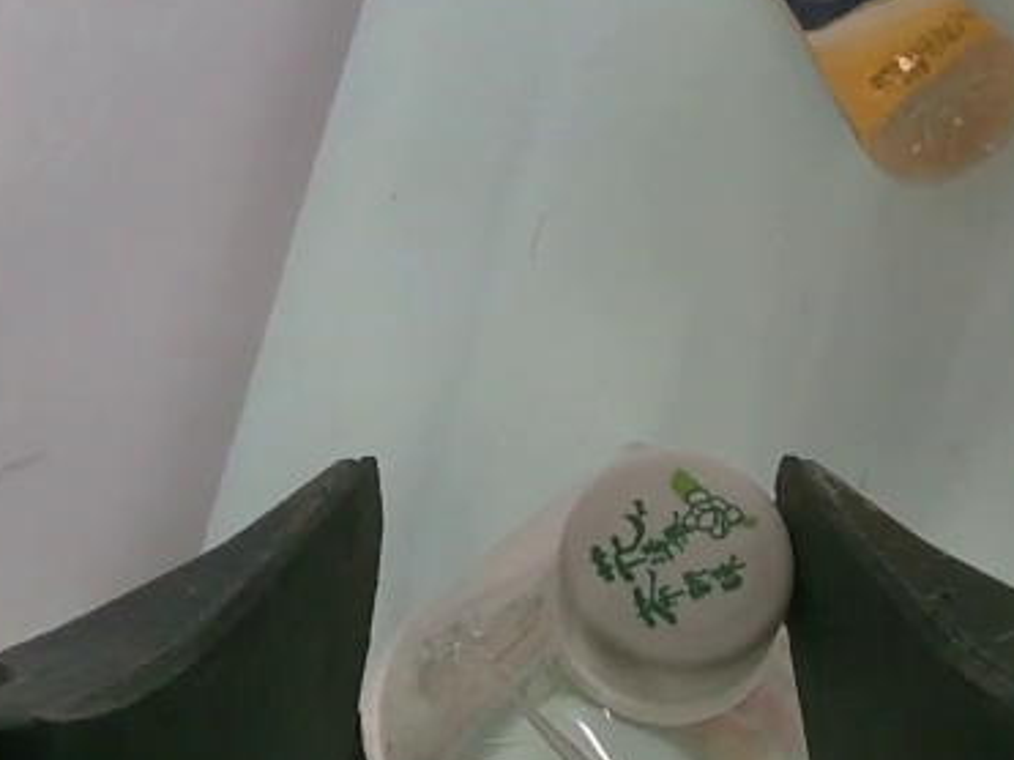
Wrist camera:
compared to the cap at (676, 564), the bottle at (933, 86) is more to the right in this shot.
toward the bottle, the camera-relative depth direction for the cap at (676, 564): farther
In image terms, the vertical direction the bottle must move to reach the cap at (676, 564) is down.
